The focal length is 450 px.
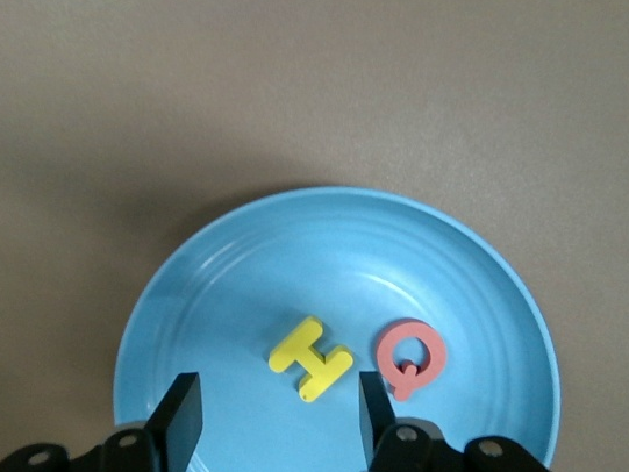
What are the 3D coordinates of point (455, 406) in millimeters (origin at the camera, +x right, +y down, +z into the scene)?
(67, 82, 217)

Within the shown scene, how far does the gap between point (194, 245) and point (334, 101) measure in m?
0.091

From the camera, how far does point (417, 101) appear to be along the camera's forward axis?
0.206 m

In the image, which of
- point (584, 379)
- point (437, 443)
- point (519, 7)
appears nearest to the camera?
point (437, 443)

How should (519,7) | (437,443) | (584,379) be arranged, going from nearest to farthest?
1. (437,443)
2. (519,7)
3. (584,379)

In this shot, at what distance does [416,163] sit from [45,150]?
176 mm

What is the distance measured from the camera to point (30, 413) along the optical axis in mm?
226

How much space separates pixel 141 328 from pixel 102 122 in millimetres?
98

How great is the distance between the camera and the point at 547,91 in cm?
20.5

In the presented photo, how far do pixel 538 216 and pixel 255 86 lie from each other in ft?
0.479

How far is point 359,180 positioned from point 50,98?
0.151m

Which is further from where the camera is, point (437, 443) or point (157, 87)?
point (157, 87)

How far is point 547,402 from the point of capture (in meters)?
0.200

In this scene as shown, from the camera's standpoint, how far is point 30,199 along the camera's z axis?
213mm

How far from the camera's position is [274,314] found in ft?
0.698

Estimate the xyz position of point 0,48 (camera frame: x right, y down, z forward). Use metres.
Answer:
(-0.147, -0.088, 0.205)

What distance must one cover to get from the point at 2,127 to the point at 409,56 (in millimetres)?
194

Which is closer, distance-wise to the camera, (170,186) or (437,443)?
(437,443)

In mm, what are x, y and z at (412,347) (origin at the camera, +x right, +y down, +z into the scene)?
(46, 52, 214)

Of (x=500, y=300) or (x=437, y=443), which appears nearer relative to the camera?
(x=437, y=443)

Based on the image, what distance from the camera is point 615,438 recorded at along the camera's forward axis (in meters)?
0.225

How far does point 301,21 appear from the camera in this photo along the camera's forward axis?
0.663 feet

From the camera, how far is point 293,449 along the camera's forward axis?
0.220m
